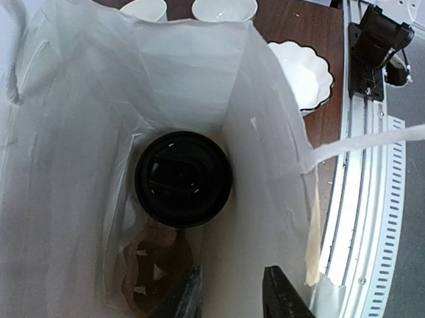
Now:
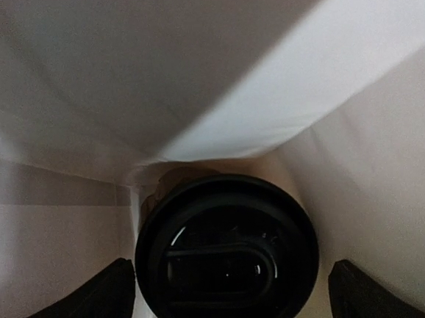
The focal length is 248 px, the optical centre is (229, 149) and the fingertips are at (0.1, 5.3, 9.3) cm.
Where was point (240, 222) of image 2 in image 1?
[193, 152]
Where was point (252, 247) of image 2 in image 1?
[196, 163]
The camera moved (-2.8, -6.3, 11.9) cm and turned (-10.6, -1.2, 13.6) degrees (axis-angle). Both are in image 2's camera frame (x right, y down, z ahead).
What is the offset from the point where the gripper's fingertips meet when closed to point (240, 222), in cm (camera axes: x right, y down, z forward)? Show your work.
Match in image 1: (193, 152)
Lens distortion: small
With the camera's turn undone = (193, 152) rotated by (10.6, 1.2, -13.6) degrees = (194, 114)
Disparity in y = 114 - 222 = -108 px
Pixels from centre = 114 - 149 = -35 px
Depth = (focal length · move down - pixels from centre · move ahead) / disparity = (248 · (-6.3) - (-35) · 11.9) / (-108) = (-1562.4 - (-416.5)) / (-108) = -1145.9 / (-108) = 10.6 cm
Right of the camera = (x - centre x) · depth / focal length = (240 - 229) · 10.6 / 248 = 0.5 cm
Down from the camera = (y - centre y) · depth / focal length = (222 - 149) · 10.6 / 248 = 3.1 cm
From the fingertips = (right, down, depth) - fingertips = (0.5, 3.1, 10.6) - (0.1, 5.3, 9.3) = (0.4, -2.2, 1.3) cm
Would the fingertips close on that exact spot? no
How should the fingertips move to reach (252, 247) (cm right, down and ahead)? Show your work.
Match in image 1: (196, 163)
Lens distortion: small
With the camera's turn undone = (196, 163) rotated by (10.6, 1.2, -13.6) degrees = (200, 124)
Disparity in y = 124 - 247 = -123 px
Pixels from centre = 124 - 149 = -25 px
Depth = (focal length · move down - pixels from centre · move ahead) / disparity = (248 · (-6.3) - (-25) · 11.9) / (-123) = (-1562.4 - (-297.5)) / (-123) = -1264.9 / (-123) = 10.3 cm
Right of the camera ≈ 1.0 cm
Down from the camera ≈ 4.3 cm
From the fingertips = (right, down, depth) - fingertips = (1.0, 4.3, 10.3) - (0.1, 5.3, 9.3) = (0.9, -1.0, 1.0) cm
Would the fingertips close on that exact spot? maybe
